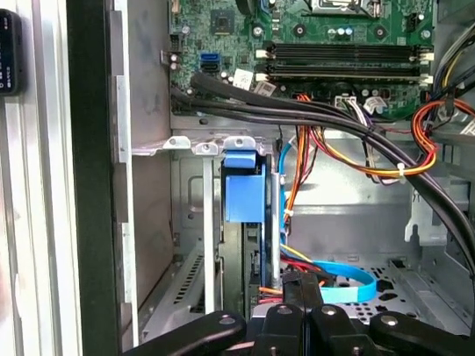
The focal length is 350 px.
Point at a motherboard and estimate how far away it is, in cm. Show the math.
Position in the image: (332, 14)
Edge pixels: (169, 22), (432, 26)
Size in the image = sqrt((432 - 169)^2 + (26 - 22)^2) = 263 px
Physical size ≈ 24.5 cm
Depth = focal length * physical size / size in the image = 350 * 24.5 / 263 = 32.6 cm
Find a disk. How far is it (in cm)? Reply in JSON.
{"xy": [242, 192], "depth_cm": 19.2}
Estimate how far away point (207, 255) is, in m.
0.20
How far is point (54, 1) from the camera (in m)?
0.33
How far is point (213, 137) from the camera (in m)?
0.34
